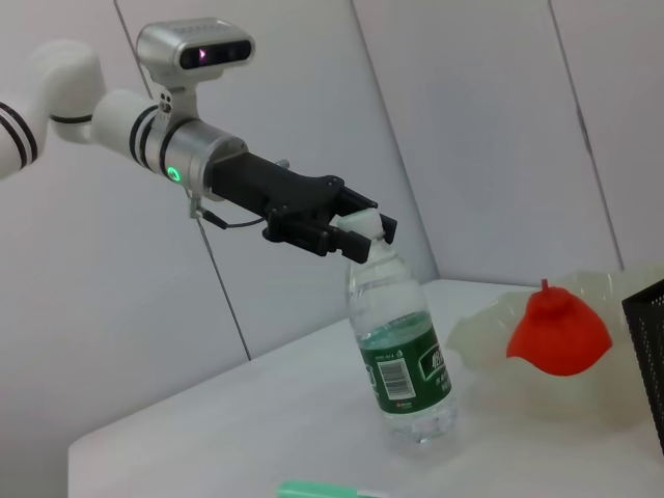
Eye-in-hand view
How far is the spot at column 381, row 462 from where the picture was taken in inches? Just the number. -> 19.8
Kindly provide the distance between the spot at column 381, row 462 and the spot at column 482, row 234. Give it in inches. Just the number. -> 18.4
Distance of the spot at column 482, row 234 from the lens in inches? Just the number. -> 35.2
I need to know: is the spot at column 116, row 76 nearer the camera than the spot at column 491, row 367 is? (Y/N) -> N
